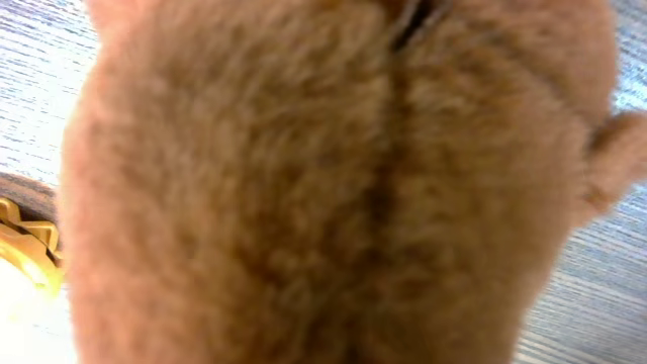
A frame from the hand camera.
estimated 3D distance, the surface at (31, 157) to the surface at (42, 69)	34 millimeters
shallower of the surface at (50, 256) and the surface at (42, 69)	the surface at (42, 69)
distance from camera to the surface at (594, 272)	128 millimeters
measured depth of the surface at (49, 142)	106 millimeters
the surface at (50, 256) / the surface at (536, 338) distance	211 millimeters
estimated depth of the surface at (621, 314)	141 millimeters
excess range of the surface at (536, 338) relative to the surface at (31, 157)	43 millimeters
